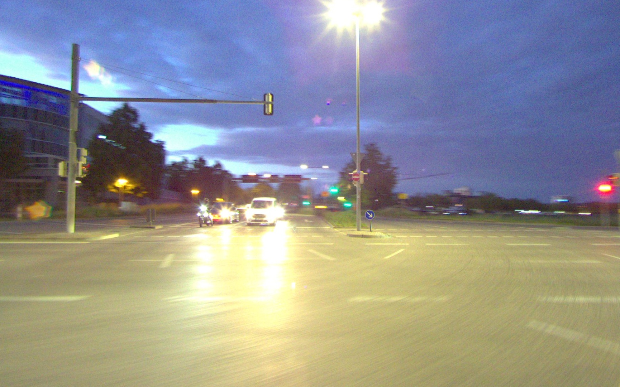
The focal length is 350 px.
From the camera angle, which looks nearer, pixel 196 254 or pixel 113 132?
pixel 196 254

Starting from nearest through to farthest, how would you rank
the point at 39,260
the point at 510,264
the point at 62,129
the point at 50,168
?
the point at 510,264, the point at 39,260, the point at 50,168, the point at 62,129

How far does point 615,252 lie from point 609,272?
403cm

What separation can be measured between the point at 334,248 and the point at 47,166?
3776cm

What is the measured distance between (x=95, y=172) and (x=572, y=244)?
45634 mm

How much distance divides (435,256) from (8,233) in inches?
737

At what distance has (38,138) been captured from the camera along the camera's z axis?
44.5m

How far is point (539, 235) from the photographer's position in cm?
1616

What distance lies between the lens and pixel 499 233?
17147 millimetres

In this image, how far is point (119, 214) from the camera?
3004cm

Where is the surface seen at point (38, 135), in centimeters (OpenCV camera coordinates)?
(-3363, -695, 4444)

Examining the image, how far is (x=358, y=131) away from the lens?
1830cm

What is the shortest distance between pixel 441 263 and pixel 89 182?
4214 cm

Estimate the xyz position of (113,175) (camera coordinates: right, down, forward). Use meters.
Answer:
(-21.29, -1.87, 38.56)

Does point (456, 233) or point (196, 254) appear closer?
point (196, 254)

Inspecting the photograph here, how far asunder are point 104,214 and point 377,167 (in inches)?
1514

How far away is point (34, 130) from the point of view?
48.4m

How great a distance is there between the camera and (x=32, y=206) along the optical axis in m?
38.1

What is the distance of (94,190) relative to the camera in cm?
3970

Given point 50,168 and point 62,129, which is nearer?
point 50,168

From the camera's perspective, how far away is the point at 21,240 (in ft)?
44.5

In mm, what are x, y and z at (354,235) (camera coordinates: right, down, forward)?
(1970, 1734, 15304)

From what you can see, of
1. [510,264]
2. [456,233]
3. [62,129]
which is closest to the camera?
[510,264]
